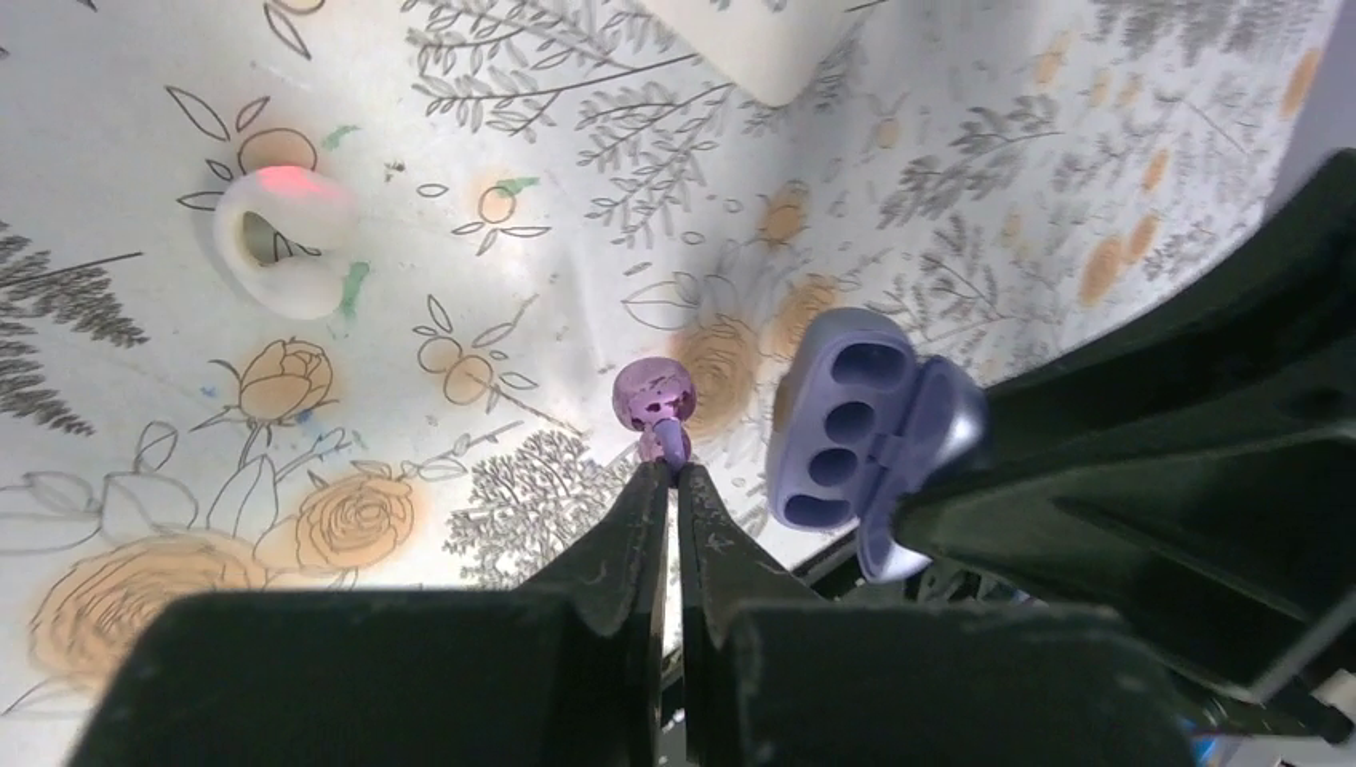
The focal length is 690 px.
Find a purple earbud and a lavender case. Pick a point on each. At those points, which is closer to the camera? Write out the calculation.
Purple earbud: at (651, 387), depth ≈ 14.3 cm
Lavender case: at (878, 414), depth ≈ 17.1 cm
Depths: 14.3 < 17.1
Closer: purple earbud
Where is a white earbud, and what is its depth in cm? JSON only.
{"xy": [295, 198], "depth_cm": 11.9}
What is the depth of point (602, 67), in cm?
15.4
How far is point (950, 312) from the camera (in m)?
0.283
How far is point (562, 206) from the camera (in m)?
0.162
